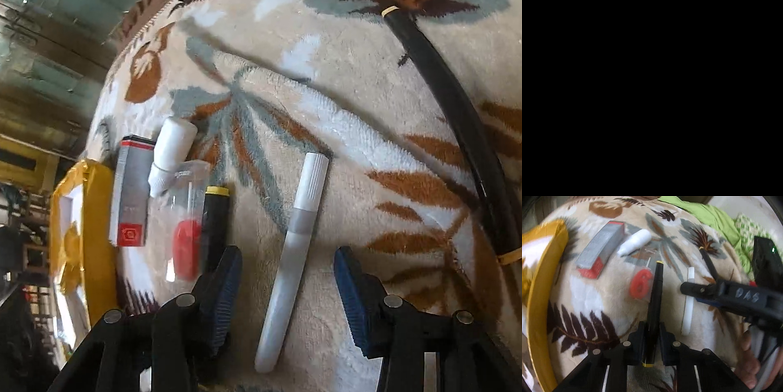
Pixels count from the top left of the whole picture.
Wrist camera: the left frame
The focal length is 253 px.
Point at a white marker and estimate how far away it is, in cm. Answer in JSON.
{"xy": [295, 249], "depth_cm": 12.4}
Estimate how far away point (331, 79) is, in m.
0.132
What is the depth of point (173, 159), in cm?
16.8
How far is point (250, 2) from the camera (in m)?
0.188
